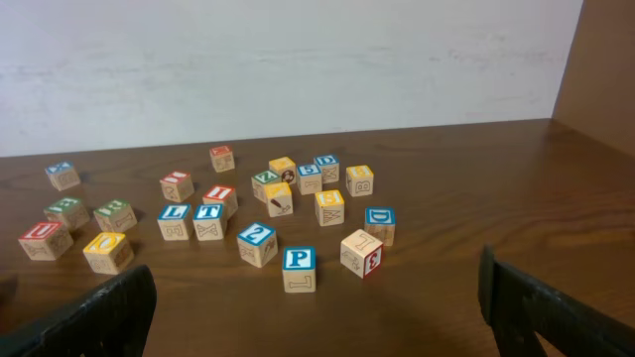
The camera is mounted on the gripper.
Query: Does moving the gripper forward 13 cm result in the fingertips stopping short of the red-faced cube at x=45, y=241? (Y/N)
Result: Y
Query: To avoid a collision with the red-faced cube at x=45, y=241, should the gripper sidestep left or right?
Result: right
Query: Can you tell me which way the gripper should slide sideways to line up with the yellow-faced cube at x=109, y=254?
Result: left
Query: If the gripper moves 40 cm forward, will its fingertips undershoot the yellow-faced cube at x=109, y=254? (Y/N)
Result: N
